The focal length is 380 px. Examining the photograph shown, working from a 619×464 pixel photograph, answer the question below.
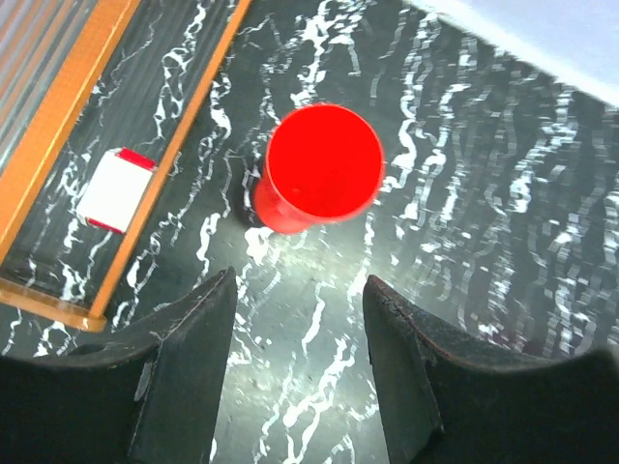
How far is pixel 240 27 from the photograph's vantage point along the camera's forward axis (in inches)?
16.62

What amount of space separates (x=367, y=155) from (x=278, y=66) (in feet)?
0.70

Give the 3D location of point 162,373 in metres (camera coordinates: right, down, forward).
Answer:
(-0.028, 0.027, 0.074)

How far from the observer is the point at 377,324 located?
119mm

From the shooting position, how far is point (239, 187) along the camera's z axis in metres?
0.41

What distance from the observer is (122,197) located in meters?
0.36

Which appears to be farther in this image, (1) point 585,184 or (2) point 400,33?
(1) point 585,184

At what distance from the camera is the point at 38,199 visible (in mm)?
366

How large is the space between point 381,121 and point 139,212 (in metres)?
0.29

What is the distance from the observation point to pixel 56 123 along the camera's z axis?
25.5 centimetres

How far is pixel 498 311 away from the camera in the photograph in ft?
1.55

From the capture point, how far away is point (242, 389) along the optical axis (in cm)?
40.1

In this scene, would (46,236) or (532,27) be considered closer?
(46,236)

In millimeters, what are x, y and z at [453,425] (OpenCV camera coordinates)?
(25, 32, 62)

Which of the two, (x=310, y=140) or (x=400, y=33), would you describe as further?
(x=400, y=33)

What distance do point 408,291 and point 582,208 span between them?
11.17 inches

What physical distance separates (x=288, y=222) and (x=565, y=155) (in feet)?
1.34

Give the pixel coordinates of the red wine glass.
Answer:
(324,164)
